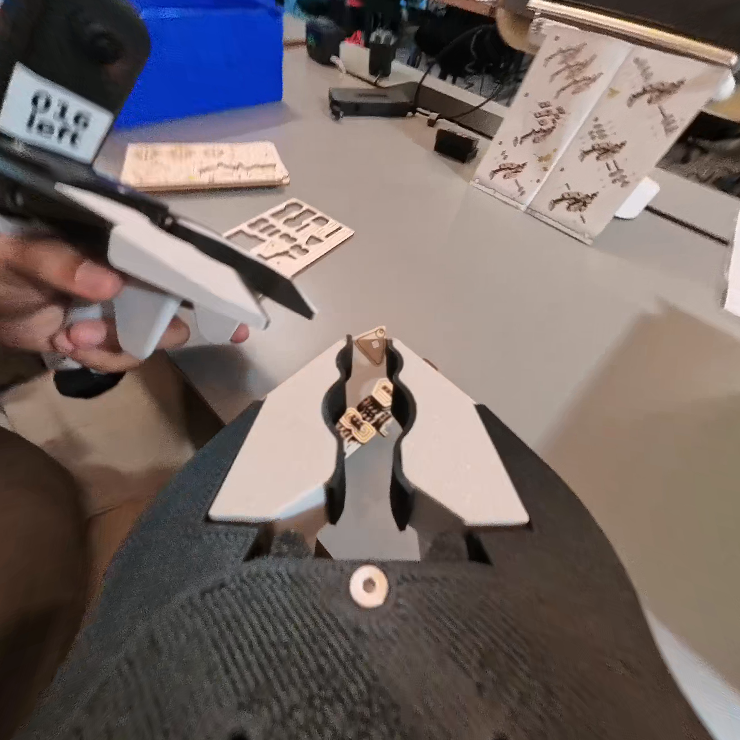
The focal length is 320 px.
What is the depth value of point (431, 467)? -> 0.074 metres
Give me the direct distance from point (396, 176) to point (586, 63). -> 0.225 metres
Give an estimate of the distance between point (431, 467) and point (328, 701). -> 0.044 metres
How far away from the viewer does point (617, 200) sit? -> 0.346 metres
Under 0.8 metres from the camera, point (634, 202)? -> yes
